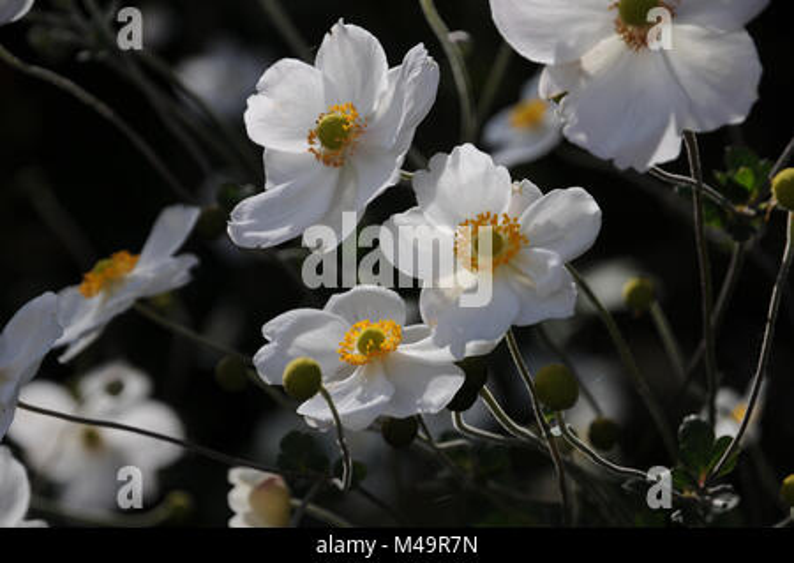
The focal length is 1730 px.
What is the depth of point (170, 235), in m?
0.581
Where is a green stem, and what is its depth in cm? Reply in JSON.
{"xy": [703, 272], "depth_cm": 47.9}
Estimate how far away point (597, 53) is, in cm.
46.0
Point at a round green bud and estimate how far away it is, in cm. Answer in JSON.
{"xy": [470, 383], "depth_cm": 45.7}
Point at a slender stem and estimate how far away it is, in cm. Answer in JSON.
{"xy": [163, 436], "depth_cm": 50.6}
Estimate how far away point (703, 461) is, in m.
0.471
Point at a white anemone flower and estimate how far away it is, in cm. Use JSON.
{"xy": [330, 135], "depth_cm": 49.9}
